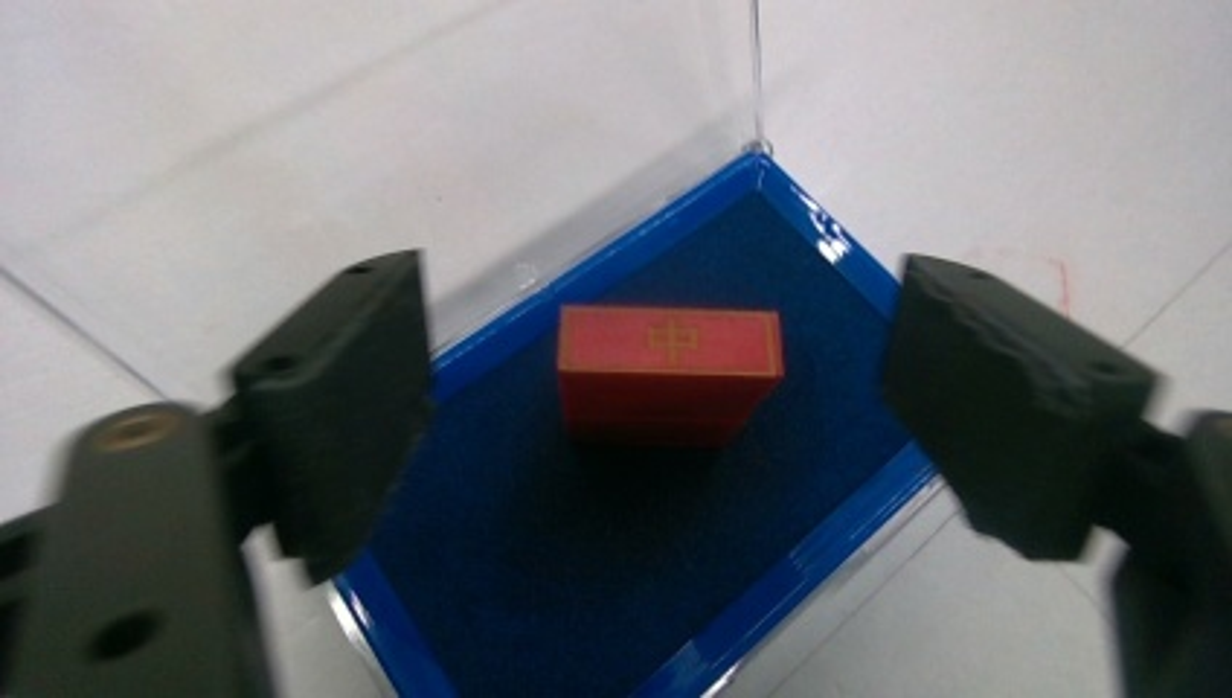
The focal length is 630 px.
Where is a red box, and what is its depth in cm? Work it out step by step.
Pixel: (669, 373)
Edge pixels: (559, 373), (783, 373)
Size in pixels = 783 − 559 = 224 px
Physical size ≈ 3.3 cm
Distance from the camera = focal length × physical size / size in pixels = 630 × 3.3 / 224 = 9.3 cm
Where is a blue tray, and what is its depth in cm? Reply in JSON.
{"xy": [855, 510], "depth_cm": 12.4}
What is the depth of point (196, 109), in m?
0.18
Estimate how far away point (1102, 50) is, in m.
0.20
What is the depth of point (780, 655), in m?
0.13
